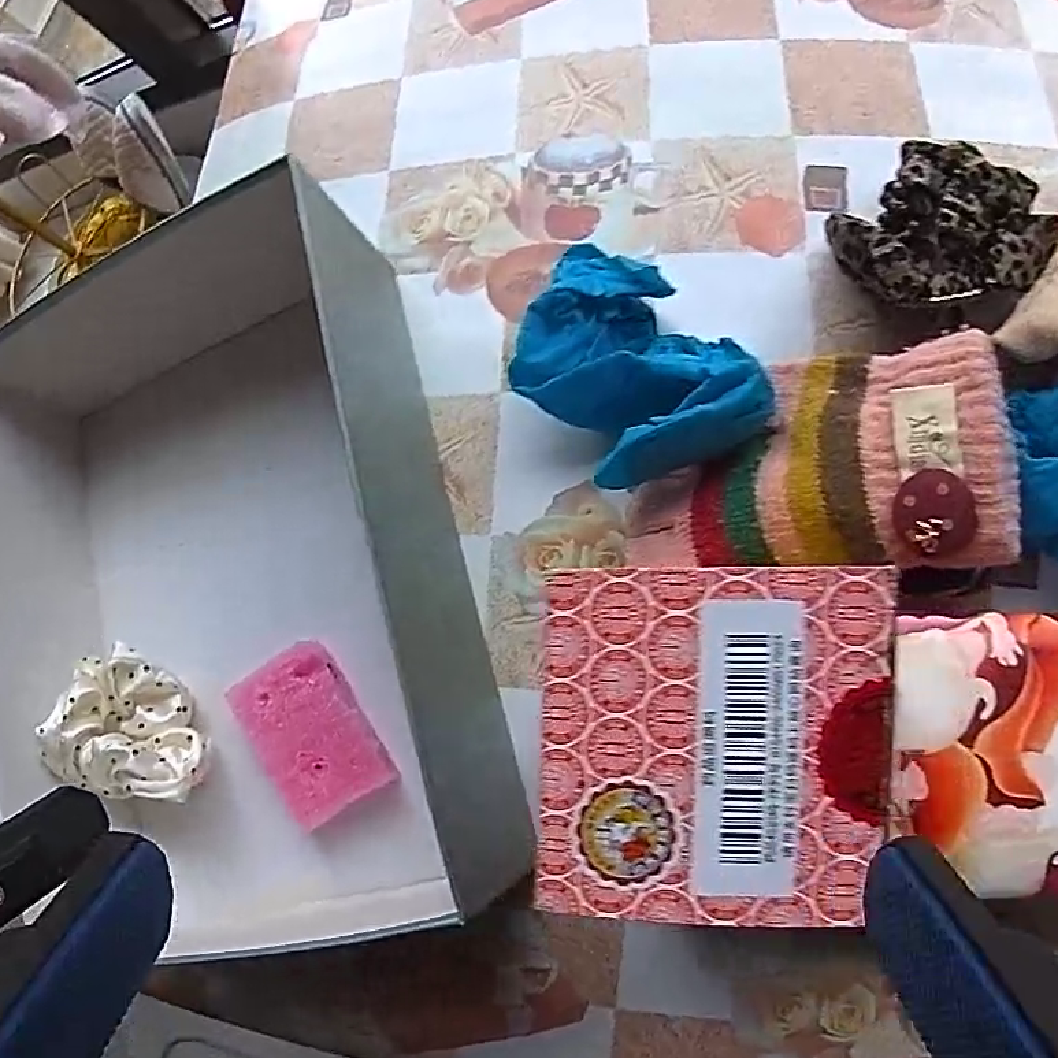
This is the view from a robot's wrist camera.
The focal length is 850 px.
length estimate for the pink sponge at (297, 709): 0.070 metres.
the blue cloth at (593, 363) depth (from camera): 0.300 metres.
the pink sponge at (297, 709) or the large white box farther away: The large white box.
